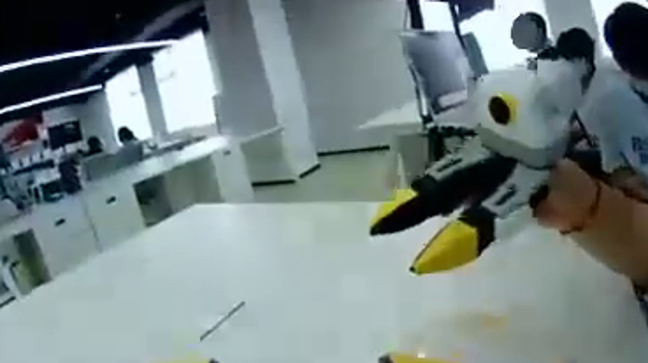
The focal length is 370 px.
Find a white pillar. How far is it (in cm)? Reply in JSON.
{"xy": [252, 41], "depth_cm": 409.8}
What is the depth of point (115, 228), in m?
2.256
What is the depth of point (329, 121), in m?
4.936
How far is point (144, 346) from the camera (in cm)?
48.5
